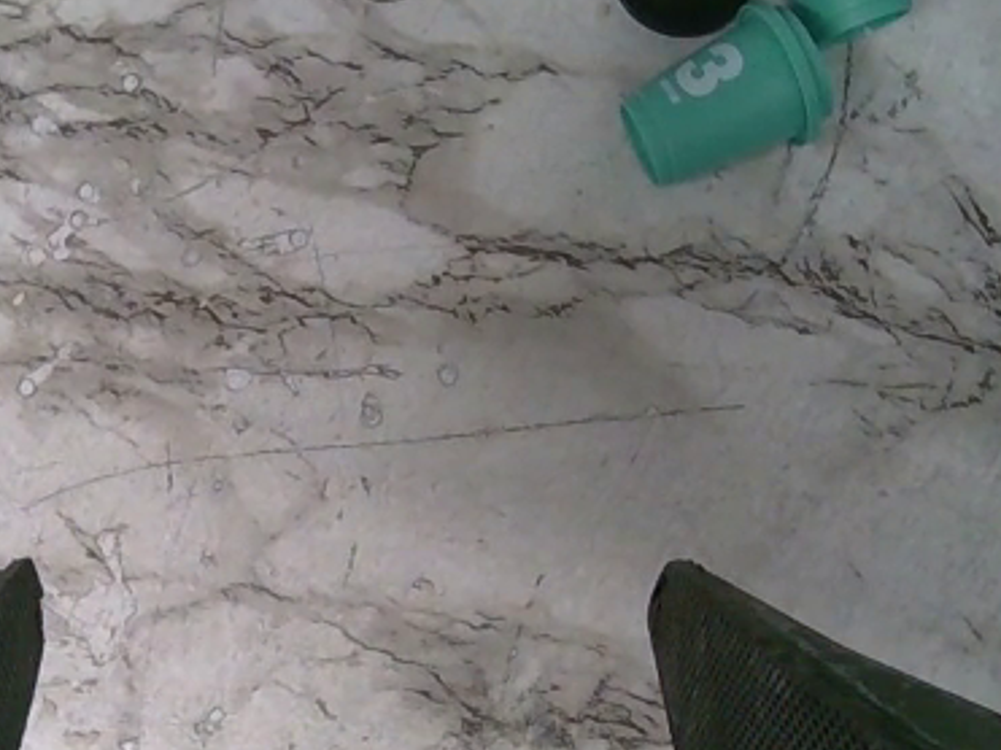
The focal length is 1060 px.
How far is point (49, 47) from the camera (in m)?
0.290
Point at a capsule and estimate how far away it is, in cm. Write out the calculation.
Pixel: (732, 95)
Edge pixels: (691, 55), (763, 149)
Span in pixels = sqrt((763 - 691)^2 + (149 - 55)^2) = 118 px
Physical span ≈ 2.8 cm
Distance = focal length * physical span / span in pixels = 1060 * 2.8 / 118 = 25.2 cm
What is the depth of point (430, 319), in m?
0.277
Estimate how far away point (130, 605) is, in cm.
27.7
